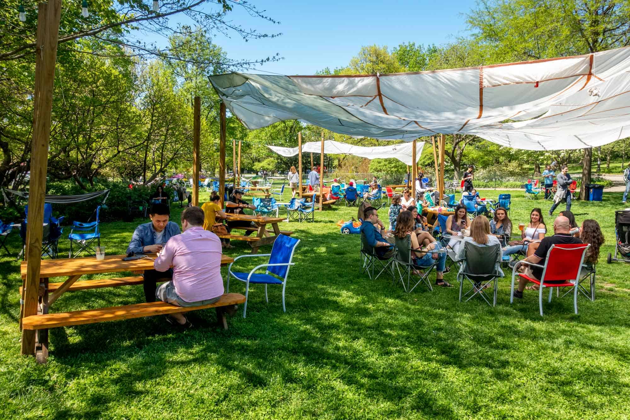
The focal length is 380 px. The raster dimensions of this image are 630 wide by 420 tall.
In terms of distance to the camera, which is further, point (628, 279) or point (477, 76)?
point (628, 279)

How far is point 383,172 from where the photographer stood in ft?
104

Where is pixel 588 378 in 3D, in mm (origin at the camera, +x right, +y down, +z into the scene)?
(2302, 1414, 3168)

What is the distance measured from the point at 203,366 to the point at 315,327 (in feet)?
4.29

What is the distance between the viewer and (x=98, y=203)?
36.6 feet

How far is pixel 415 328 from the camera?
13.6 ft

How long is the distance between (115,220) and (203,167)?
2338 centimetres

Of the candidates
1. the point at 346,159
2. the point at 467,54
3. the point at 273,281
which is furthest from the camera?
the point at 346,159

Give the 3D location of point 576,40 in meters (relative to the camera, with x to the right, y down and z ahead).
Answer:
(10.73, -6.96, 15.48)

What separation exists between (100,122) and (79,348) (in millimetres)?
10387

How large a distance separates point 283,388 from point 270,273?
2226 millimetres

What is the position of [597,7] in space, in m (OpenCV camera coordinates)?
(10.97, -7.87, 14.64)

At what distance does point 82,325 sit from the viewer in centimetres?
398

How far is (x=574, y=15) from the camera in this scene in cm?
1494

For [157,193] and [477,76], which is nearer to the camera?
[477,76]

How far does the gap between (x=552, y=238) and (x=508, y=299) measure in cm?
102

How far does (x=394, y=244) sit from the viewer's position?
18.8 feet

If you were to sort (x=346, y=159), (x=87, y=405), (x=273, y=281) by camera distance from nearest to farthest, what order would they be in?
(x=87, y=405), (x=273, y=281), (x=346, y=159)

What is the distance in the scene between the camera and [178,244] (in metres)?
3.44

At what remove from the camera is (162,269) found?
3439 millimetres

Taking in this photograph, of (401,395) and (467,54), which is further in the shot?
(467,54)

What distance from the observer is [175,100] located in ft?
51.5

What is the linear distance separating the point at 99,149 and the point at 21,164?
220 cm
